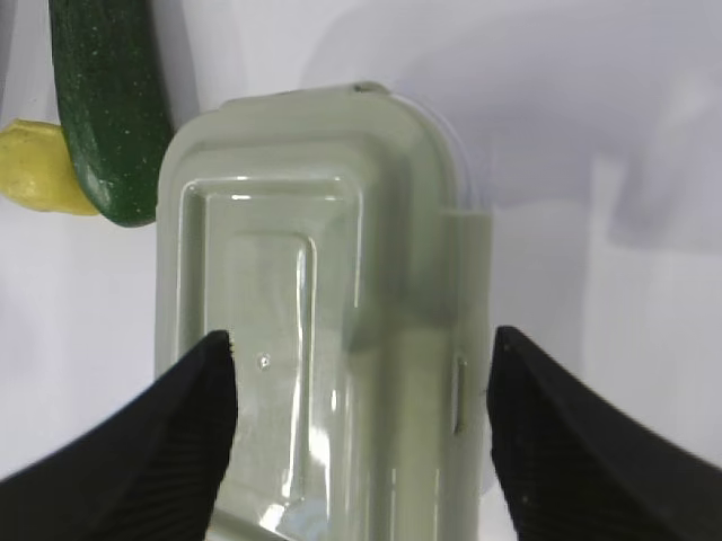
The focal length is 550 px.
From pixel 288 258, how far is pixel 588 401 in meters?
0.081

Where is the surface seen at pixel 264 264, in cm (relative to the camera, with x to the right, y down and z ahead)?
(-2.6, 0.4, 14.8)

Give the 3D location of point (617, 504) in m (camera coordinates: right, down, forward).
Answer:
(0.029, 0.029, 0.063)

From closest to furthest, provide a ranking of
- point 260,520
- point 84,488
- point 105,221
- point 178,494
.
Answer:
point 84,488 → point 178,494 → point 260,520 → point 105,221

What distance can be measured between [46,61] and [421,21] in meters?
0.243

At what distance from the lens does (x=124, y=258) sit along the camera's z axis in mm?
285

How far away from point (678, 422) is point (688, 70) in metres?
0.092

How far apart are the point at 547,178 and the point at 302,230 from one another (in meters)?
0.077

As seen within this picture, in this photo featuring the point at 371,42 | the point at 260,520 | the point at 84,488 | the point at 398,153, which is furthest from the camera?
the point at 371,42

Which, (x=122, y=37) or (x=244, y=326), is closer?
(x=244, y=326)

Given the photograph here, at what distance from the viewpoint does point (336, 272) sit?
0.433 ft

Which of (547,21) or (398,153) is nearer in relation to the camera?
(398,153)

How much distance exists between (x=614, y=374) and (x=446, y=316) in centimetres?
6.2

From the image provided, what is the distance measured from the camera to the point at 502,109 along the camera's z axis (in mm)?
172

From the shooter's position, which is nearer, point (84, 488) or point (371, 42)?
point (84, 488)

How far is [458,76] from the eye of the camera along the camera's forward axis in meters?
0.180

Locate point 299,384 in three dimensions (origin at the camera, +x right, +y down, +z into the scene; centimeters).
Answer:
(-1.6, 3.5, 14.3)

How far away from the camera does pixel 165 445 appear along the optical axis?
79 mm

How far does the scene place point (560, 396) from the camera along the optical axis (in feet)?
0.290

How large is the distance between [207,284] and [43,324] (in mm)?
226

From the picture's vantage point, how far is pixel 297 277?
0.141m

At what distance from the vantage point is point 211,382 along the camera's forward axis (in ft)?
0.330

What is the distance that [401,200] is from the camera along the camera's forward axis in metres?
0.124
